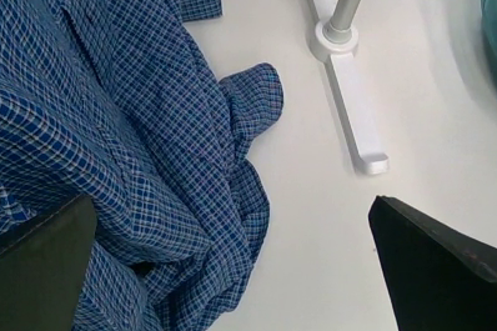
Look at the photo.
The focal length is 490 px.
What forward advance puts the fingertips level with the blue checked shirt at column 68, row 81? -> About 0.121 metres along the axis.
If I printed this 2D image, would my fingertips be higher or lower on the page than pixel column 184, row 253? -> The fingertips are higher in the 2D image.
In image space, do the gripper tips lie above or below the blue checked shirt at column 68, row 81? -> The gripper tips appear below the blue checked shirt at column 68, row 81 in the picture.
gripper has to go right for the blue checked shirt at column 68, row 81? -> no
